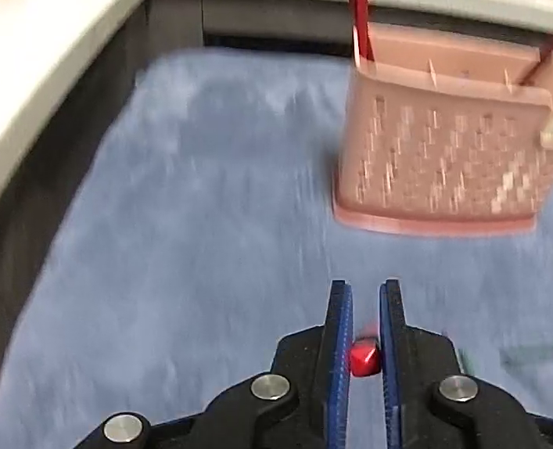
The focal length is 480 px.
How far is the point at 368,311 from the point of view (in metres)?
0.343

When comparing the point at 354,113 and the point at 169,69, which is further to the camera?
the point at 169,69

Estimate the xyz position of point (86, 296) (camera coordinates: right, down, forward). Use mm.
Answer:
(-146, 57, 346)

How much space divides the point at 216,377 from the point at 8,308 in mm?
257

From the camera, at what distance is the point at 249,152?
0.452 meters

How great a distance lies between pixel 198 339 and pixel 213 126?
0.229m

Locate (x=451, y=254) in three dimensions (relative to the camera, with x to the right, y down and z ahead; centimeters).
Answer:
(14.2, 2.7, 37.6)

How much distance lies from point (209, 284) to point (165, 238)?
0.187 feet

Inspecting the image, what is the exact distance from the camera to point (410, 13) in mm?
676

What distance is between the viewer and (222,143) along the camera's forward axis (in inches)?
18.03

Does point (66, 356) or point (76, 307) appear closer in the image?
point (66, 356)

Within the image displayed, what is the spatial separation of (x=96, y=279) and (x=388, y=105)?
25.3 centimetres

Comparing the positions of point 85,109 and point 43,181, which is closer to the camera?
point 43,181

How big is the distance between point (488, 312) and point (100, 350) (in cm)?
28.8

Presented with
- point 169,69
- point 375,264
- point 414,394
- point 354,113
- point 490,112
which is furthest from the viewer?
point 169,69

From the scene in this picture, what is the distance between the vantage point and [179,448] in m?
0.075

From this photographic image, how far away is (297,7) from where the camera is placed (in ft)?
2.273

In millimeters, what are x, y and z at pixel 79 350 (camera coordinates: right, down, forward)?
(-144, 91, 319)

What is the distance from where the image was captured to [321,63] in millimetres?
554

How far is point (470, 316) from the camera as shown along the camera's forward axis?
339 mm

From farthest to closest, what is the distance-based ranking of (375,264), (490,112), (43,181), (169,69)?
1. (169,69)
2. (43,181)
3. (375,264)
4. (490,112)

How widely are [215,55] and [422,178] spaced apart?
329mm

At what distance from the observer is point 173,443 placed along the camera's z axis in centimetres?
7.7
